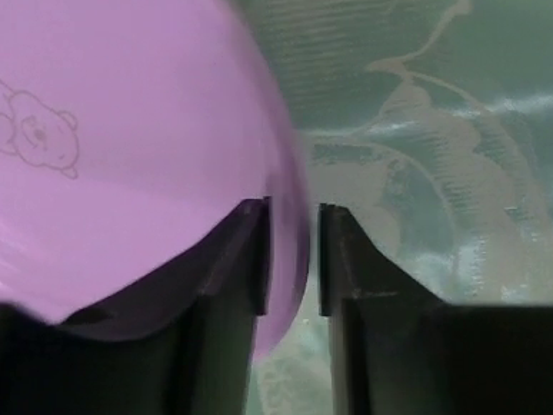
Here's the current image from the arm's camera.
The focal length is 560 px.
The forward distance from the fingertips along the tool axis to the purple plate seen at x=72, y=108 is 4 cm.
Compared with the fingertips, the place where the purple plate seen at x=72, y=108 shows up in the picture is higher.
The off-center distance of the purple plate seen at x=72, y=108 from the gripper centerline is 7 cm left.
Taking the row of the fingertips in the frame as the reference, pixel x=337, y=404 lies below it.
